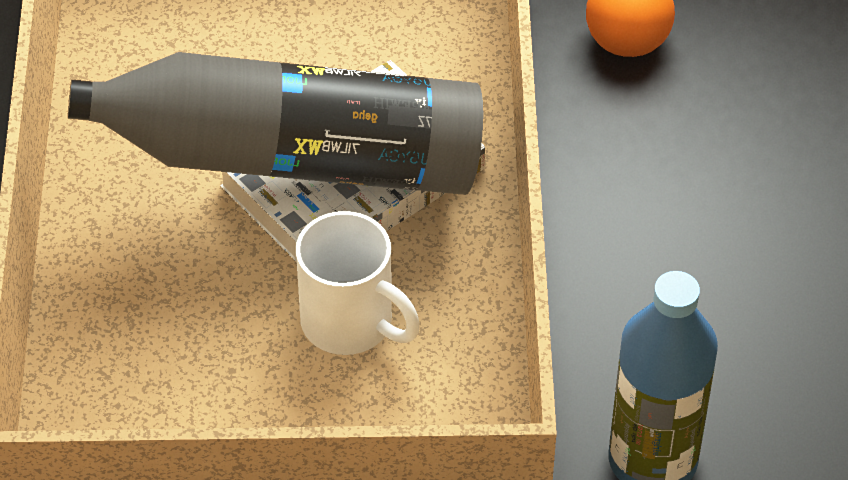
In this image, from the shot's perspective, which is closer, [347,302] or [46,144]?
[347,302]

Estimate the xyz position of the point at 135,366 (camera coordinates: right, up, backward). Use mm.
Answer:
(-219, -96, -1825)

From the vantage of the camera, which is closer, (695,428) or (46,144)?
(695,428)

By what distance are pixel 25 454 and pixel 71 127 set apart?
398mm

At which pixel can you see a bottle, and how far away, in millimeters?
(663, 385), 1650 millimeters

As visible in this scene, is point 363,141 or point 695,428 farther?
point 363,141

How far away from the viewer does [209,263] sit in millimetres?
1886

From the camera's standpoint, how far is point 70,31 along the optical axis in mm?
2039

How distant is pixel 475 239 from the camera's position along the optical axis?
190.2cm

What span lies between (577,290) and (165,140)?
341 mm

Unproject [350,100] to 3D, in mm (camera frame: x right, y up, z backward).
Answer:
(-56, 105, -1818)

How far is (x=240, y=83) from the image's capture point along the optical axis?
1805 mm

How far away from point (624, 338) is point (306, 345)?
0.29 metres

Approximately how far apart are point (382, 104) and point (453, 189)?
3.58 inches

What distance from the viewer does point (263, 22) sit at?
2046mm

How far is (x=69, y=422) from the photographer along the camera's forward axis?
1.79 metres

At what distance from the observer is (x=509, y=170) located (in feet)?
6.38

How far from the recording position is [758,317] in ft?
6.10
